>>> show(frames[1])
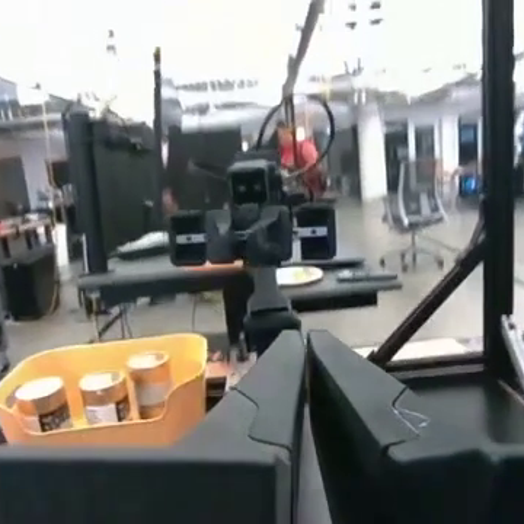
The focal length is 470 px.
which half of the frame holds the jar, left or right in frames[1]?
Left.
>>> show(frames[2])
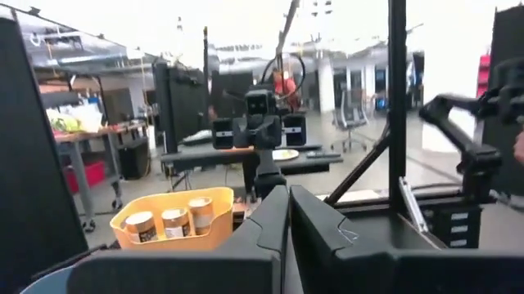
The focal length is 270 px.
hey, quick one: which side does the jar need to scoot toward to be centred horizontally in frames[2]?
Right.
